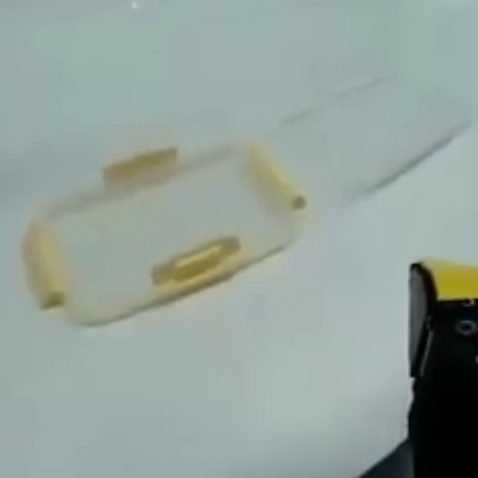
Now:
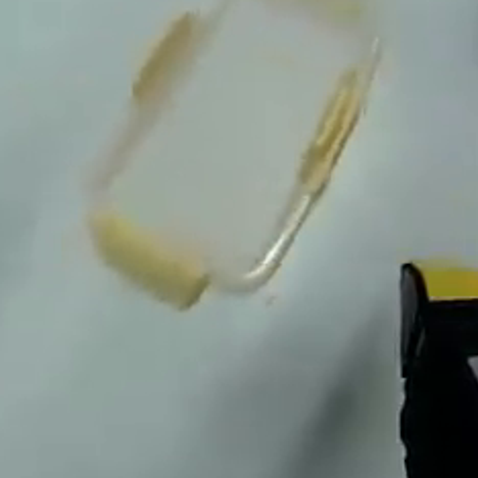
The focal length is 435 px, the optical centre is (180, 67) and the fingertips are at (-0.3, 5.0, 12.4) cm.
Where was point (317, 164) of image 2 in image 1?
[169, 280]
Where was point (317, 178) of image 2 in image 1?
[166, 289]
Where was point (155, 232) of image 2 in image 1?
[60, 257]
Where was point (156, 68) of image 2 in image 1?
[132, 168]
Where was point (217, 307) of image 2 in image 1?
[59, 321]
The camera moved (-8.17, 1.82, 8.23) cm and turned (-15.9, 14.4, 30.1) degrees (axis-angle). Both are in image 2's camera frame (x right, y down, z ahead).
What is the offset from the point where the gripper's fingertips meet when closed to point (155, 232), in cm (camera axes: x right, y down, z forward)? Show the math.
Same point in image 1: (60, 257)
Lens distortion: noticeable, but triangulation still works here
Without the rotation = (60, 257) rotated by (15.9, -14.4, -30.1) degrees = (38, 199)
Parallax in x = 38 − 155 = -117 px
Pixels from centre = 38 − 180 = -142 px
Depth = (focal length × move right − pixels from centre × move ahead) / parallax = (435 × (-8.17) − (-142) × 8.23) / (-117) = (-3553.95 − (-1168.66)) / (-117) = -2385.29 / (-117) = 20.4 cm
Right of the camera ≈ -1.2 cm
Down from the camera ≈ 8.1 cm
Offset = (right, down, depth) − fingertips = (-1.2, 8.1, 20.4) − (-0.3, 5.0, 12.4) = (-0.9, 3.1, 8.0) cm
Between the fingers? no
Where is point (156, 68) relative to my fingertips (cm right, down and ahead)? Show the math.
Same point in image 1: (132, 168)
Lens distortion: small
Without the rotation = (132, 168) rotated by (15.9, -14.4, -30.1) degrees = (52, 91)
Parallax in x = 52 − 156 = -104 px
Pixels from centre = 52 − 180 = -128 px
Depth = (focal length × move right − pixels from centre × move ahead) / parallax = (435 × (-8.17) − (-128) × 8.23) / (-104) = (-3553.95 − (-1053.44)) / (-104) = -2500.51 / (-104) = 24.0 cm
Right of the camera = (x − centre x) × depth / focal length = (156 − 180) × 24.0 / 435 = -1.3 cm
Down from the camera = (y − centre y) × depth / focal length = (68 − 67) × 24.0 / 435 = 0.1 cm
Offset = (right, down, depth) − fingertips = (-1.3, 0.1, 24.0) − (-0.3, 5.0, 12.4) = (-1.0, -4.9, 11.6) cm
Between the fingers? no
